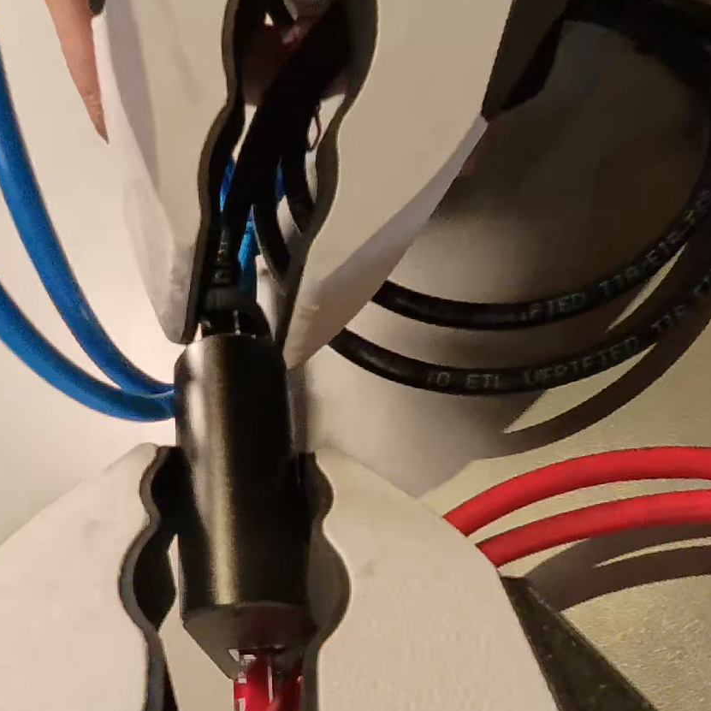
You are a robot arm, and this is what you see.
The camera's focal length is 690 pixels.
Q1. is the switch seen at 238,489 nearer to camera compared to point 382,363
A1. Yep.

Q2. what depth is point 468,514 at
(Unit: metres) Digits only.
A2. 0.135

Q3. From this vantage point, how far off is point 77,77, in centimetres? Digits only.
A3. 15.9

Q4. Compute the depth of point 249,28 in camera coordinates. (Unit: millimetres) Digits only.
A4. 143

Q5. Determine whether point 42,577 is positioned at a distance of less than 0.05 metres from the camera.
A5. Nope.

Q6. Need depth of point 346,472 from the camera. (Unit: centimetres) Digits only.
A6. 11.6

